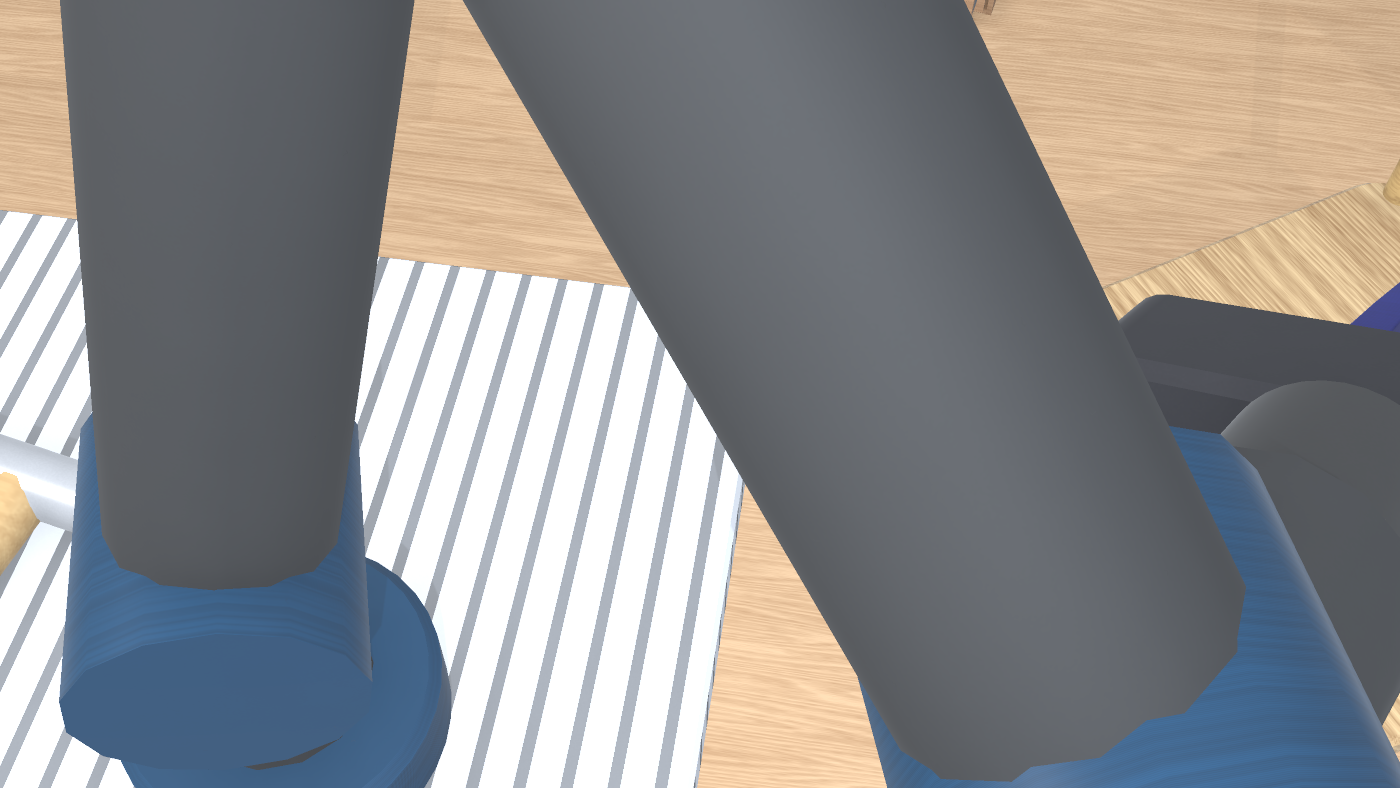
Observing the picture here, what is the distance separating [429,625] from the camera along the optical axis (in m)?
0.524

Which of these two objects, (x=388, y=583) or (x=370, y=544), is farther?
(x=370, y=544)

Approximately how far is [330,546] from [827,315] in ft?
0.840

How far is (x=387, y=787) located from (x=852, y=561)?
0.312m

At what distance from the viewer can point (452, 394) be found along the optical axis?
0.624 metres

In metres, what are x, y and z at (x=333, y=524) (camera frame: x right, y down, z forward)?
(-0.103, 0.037, 0.414)

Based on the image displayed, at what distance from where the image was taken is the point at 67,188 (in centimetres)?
196.6

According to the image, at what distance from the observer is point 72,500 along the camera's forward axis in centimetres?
56.2

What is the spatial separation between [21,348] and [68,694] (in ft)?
0.936

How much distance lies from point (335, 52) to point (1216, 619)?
0.179 metres

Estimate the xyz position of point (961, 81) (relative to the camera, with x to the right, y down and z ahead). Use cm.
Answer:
(3.6, -4.3, 20.5)

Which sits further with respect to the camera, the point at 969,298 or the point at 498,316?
the point at 498,316

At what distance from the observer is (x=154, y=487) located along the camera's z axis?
36.2 centimetres

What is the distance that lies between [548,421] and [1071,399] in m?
0.419

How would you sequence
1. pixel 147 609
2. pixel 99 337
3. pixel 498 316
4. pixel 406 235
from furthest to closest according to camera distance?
pixel 406 235 → pixel 498 316 → pixel 147 609 → pixel 99 337

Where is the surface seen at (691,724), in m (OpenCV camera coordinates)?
(-0.003, 0.120, 0.537)

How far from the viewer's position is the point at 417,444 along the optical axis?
0.609m

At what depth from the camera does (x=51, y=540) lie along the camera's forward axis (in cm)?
58.0

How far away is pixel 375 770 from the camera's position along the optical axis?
1.603ft

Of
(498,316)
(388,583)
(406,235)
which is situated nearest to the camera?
(388,583)

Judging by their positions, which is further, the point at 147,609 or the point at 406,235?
the point at 406,235

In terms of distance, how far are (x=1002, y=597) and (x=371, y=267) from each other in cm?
17.9

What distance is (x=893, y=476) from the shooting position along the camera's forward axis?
21.3 cm
